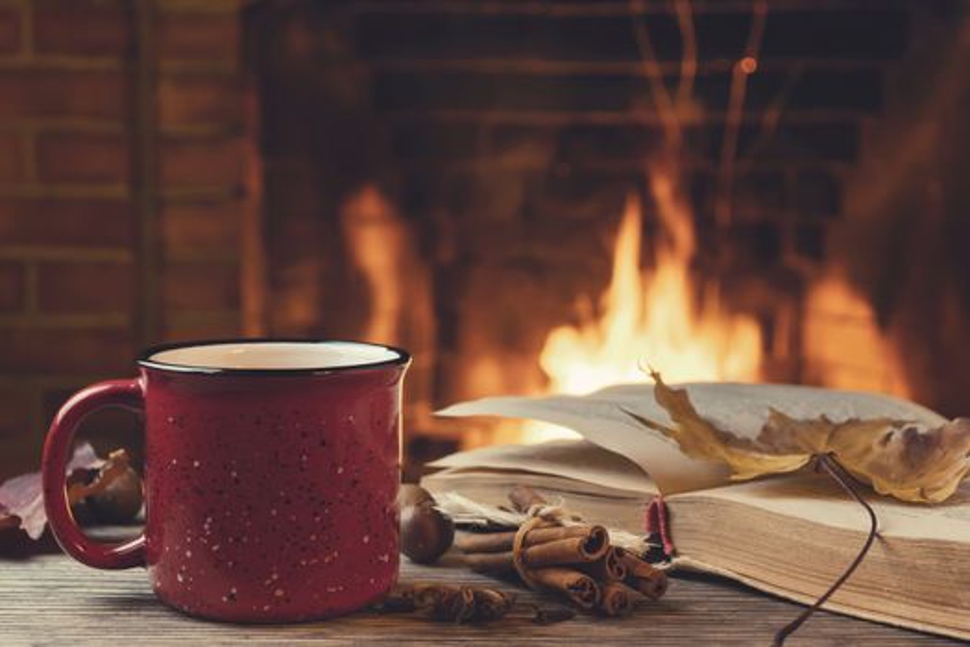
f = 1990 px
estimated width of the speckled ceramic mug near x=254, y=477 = 112 millimetres
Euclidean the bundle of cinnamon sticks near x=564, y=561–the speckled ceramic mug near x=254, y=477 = 107 millimetres
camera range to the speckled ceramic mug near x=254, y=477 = 629 millimetres
